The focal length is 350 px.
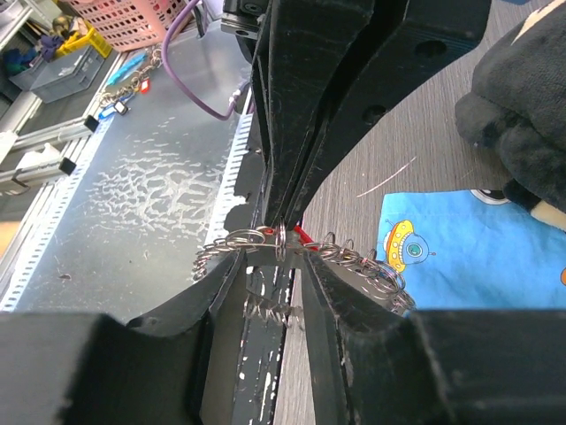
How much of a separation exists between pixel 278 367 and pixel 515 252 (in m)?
0.237

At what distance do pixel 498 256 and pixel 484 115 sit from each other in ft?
0.405

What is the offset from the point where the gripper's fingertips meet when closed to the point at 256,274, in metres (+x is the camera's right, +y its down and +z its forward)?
(-0.022, 0.048, 0.245)

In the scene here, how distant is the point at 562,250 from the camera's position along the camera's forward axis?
285 millimetres

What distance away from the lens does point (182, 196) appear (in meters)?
0.513

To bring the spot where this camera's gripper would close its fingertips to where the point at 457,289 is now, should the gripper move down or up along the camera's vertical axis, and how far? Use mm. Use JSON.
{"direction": "down", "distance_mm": 44}

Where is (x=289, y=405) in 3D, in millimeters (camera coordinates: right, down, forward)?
(10, 170, 311)

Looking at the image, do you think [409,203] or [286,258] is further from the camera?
[409,203]

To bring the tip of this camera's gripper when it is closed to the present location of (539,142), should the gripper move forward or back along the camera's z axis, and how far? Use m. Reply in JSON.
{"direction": "forward", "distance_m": 0.098}

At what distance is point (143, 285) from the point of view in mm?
454

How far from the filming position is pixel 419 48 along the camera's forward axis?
90 mm

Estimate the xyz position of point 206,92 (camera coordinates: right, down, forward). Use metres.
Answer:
(-0.132, -0.227, 0.636)

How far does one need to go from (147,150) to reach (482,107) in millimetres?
516

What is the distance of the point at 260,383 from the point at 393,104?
0.299 metres

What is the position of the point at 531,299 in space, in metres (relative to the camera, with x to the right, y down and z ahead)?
(0.203, 0.067, 0.275)

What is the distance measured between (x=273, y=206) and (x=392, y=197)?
244 mm

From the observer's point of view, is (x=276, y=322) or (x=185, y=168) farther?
(x=185, y=168)

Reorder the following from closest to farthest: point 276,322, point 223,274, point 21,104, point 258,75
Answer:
point 223,274 < point 258,75 < point 276,322 < point 21,104

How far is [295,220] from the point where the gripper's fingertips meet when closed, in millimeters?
26

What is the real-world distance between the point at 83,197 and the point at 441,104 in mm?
593

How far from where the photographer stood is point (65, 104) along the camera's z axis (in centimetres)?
307.2

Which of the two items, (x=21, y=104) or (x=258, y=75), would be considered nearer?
(x=258, y=75)

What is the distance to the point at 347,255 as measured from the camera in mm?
193

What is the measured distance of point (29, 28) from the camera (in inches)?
129.65

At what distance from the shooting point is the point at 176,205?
508mm

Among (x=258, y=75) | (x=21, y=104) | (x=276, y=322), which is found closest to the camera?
(x=258, y=75)

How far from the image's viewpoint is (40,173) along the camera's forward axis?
0.697 m
